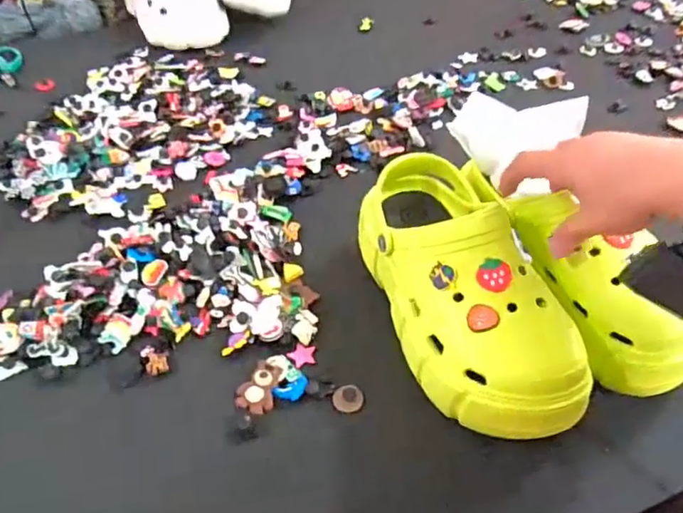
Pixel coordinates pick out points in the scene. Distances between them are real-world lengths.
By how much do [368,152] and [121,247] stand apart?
303mm

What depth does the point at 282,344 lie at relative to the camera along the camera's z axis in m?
0.496

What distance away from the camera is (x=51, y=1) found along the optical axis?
2122 mm

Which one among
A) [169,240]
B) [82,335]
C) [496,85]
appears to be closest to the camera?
[82,335]

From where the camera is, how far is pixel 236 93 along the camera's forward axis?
0.772m

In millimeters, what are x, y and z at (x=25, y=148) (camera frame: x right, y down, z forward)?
(-383, -131, 683)

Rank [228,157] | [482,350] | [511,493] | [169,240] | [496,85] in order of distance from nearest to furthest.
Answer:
[482,350] < [511,493] < [169,240] < [228,157] < [496,85]

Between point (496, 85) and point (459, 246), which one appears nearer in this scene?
point (459, 246)

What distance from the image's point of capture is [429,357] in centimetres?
42.8

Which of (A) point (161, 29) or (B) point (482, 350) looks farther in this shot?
(A) point (161, 29)

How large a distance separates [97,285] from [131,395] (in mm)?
121

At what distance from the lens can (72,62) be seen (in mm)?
1603

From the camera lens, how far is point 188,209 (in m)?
0.597

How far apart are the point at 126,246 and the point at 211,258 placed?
85 mm

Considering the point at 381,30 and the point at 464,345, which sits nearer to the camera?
the point at 464,345

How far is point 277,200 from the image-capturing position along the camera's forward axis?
2.048 ft

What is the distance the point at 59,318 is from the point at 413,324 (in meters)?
0.316

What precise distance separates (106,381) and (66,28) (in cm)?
209.9

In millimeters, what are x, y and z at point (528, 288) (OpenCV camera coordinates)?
(138, 24, 415)

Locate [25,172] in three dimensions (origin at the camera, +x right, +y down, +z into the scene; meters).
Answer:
(-0.373, -0.100, 0.665)

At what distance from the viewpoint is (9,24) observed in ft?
6.891

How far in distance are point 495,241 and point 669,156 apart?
13.4 centimetres

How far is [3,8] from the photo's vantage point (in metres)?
2.068
